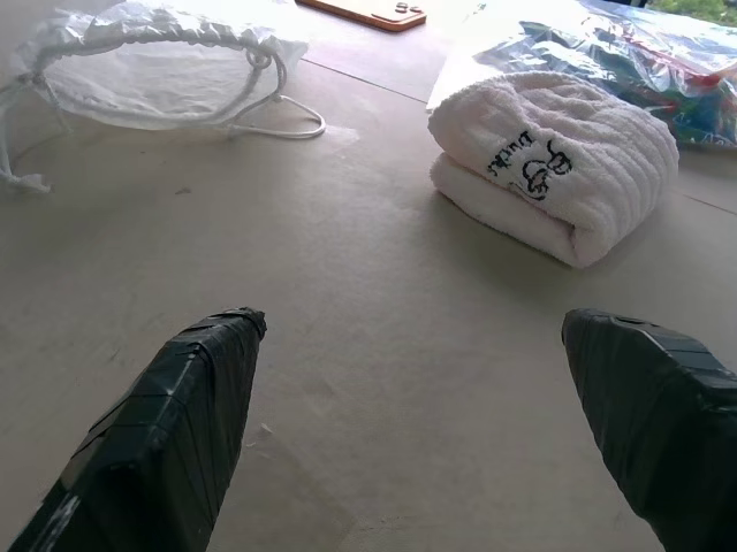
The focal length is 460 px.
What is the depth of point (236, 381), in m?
0.086
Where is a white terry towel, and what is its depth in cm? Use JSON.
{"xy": [579, 161], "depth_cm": 22.3}
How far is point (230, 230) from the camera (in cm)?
22.9
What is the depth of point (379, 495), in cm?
14.2
